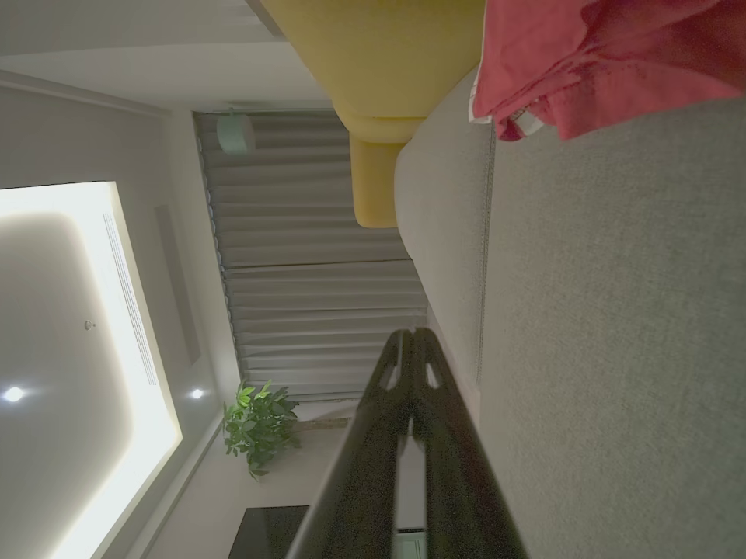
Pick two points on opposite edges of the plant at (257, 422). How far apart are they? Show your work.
Physical size ≈ 62.8 cm
Opposite edges: (237, 396), (280, 450)
Apparent size = sqrt((280 - 237)^2 + (450 - 396)^2) = 69 px
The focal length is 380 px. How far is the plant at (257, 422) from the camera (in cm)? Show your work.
Depth = focal length * physical size / apparent size = 380 * 62.8 / 69 = 345.9 cm
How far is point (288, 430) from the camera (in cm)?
354.3
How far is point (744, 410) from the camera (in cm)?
11.8
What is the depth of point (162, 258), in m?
3.22
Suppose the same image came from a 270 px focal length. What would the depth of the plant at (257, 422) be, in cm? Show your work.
Depth = focal length * physical size / apparent size = 270 * 62.8 / 69 = 245.7 cm
